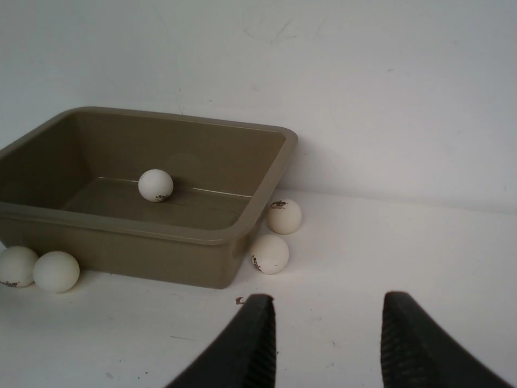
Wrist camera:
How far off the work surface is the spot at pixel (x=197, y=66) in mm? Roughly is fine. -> 161
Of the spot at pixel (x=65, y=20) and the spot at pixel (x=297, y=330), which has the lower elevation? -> spot at pixel (x=297, y=330)
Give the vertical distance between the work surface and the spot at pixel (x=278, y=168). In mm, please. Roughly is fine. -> 95
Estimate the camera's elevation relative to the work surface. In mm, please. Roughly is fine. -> 343
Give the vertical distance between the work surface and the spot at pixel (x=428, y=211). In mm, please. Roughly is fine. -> 0
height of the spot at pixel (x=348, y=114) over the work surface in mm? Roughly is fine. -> 111
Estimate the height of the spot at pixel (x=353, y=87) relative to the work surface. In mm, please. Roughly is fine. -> 146
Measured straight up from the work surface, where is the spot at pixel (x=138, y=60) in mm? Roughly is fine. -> 164
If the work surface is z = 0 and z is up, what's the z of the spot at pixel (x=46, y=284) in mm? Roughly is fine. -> 22
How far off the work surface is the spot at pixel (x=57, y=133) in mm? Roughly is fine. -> 90
